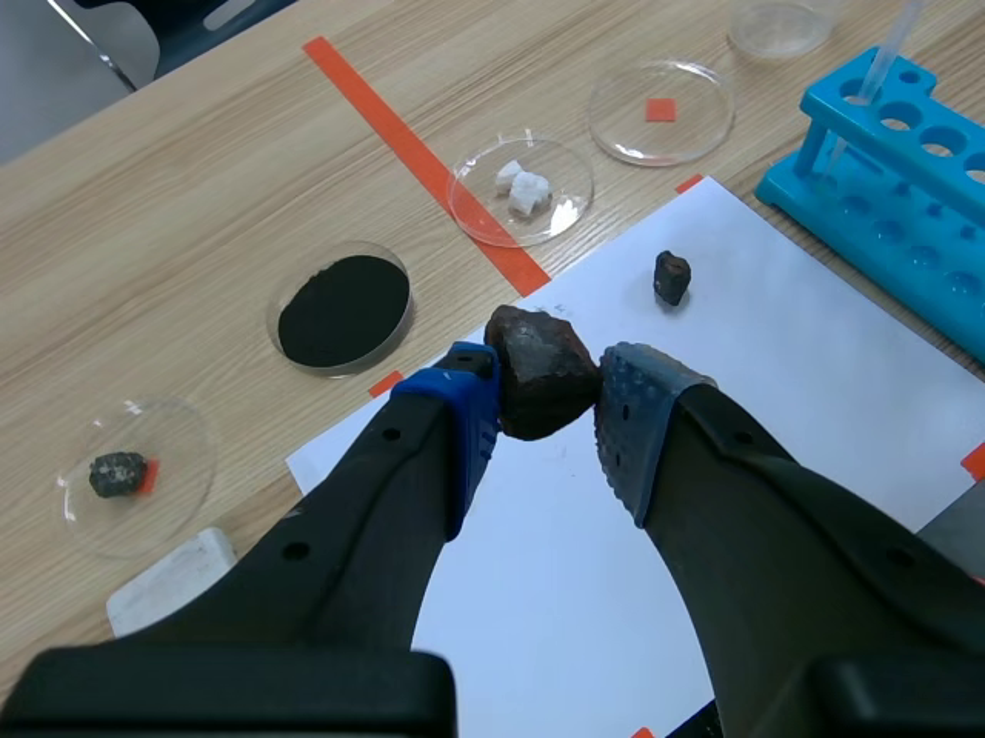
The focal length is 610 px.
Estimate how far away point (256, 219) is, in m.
0.413
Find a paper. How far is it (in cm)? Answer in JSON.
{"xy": [556, 615], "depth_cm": 26.8}
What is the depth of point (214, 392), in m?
0.353
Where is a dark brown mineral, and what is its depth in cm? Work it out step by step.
Pixel: (551, 380)
Edge pixels: (534, 312), (556, 429)
Size in pixels = sqrt((556 - 534)^2 + (429 - 312)^2) = 119 px
Physical size: about 2.8 cm
Depth = focal length * physical size / size in pixels = 610 * 2.8 / 119 = 14.4 cm
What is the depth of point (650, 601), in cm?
26.4
